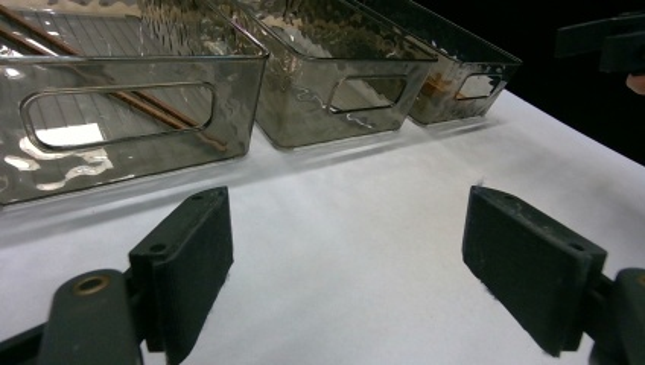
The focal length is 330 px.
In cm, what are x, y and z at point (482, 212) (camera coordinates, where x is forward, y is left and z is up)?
(8.8, -4.3, -0.8)

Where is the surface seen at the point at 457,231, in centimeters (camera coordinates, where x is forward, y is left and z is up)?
(24.6, -10.0, -3.7)

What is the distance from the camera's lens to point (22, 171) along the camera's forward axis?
0.499 feet

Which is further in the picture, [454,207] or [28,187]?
[454,207]

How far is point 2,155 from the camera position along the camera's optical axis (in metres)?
0.143

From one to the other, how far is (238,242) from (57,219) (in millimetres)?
89

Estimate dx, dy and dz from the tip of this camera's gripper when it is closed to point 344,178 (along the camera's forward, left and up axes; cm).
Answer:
(14.2, -0.8, 1.1)

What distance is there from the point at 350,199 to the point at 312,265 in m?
0.068

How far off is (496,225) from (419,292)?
0.123m

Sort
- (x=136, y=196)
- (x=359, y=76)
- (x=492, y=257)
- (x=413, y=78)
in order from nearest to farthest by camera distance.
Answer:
(x=492, y=257) → (x=136, y=196) → (x=359, y=76) → (x=413, y=78)

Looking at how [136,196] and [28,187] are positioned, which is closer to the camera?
[28,187]

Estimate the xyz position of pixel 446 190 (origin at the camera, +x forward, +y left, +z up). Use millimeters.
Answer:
(284, -107, -7)

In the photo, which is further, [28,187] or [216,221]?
[28,187]

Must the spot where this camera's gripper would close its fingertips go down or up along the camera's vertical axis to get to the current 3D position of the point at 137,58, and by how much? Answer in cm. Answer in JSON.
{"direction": "up", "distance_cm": 6.4}

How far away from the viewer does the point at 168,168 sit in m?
0.203

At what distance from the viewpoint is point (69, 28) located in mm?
310

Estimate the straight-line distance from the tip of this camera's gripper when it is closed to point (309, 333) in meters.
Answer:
0.079

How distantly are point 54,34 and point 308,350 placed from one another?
1.134ft

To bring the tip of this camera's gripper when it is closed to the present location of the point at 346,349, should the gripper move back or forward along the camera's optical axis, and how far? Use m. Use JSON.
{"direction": "forward", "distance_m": 0.043}

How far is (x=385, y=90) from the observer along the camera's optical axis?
1.108 feet

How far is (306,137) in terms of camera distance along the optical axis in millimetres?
262

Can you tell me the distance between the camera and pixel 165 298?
0.199 ft

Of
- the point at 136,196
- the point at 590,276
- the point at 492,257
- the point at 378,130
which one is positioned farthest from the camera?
the point at 378,130

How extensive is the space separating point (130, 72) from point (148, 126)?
0.088m

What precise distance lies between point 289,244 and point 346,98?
0.214 meters

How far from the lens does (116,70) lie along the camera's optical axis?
0.484 feet

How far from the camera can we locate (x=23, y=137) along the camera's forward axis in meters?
0.143
